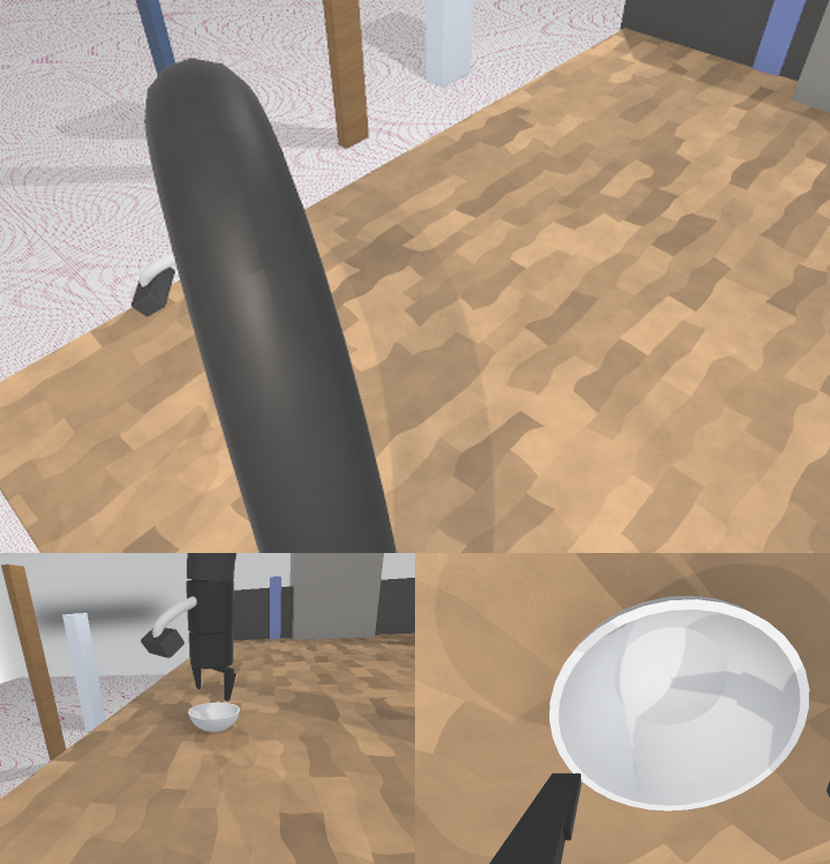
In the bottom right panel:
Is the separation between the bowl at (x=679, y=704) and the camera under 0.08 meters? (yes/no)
No
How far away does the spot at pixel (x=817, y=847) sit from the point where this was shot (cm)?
The camera is 23.4 centimeters from the spot at pixel (x=817, y=847).
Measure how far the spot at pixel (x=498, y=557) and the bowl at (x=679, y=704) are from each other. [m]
Approximately 0.086 meters.
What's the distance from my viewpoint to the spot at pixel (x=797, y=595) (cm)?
Estimated at 15.0 centimeters.
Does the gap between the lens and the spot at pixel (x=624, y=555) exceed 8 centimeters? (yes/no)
Yes
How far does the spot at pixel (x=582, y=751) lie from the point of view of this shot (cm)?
The spot at pixel (x=582, y=751) sits about 15.9 centimeters away.
